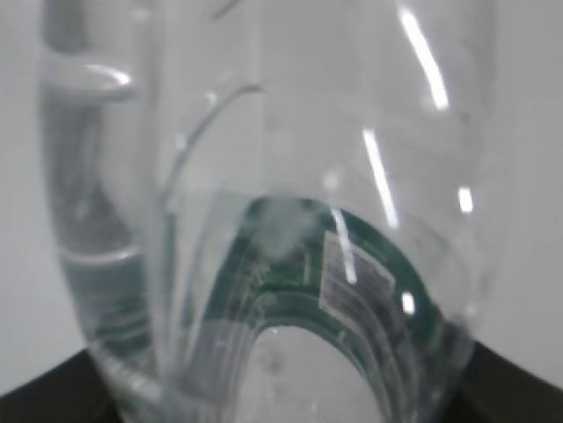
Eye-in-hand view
hey which is further back, pixel 9,175 or pixel 72,382 pixel 9,175
Is pixel 144,400 further back in the scene than pixel 8,122? Yes or no? no
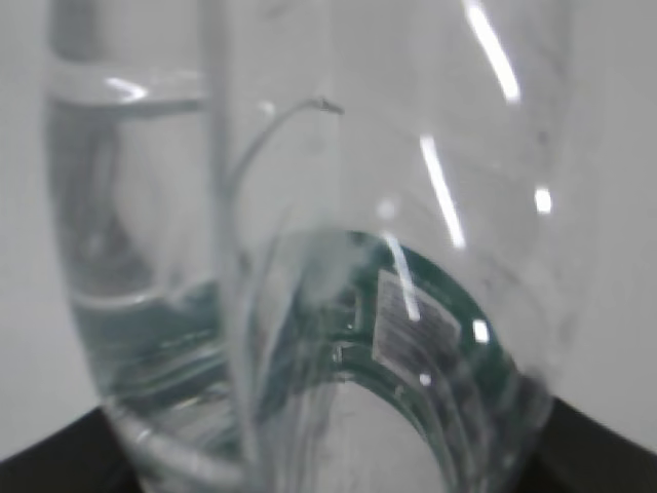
Is pixel 17,24 further back in the scene than pixel 624,45? Yes or no? no
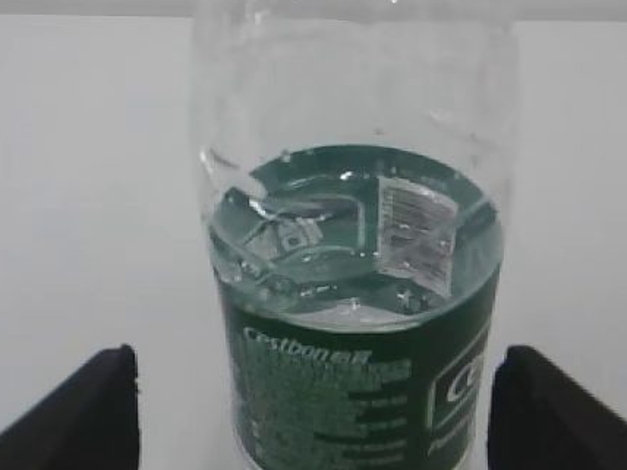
Is pixel 199,174 further back in the scene than pixel 30,375? Yes or no? yes
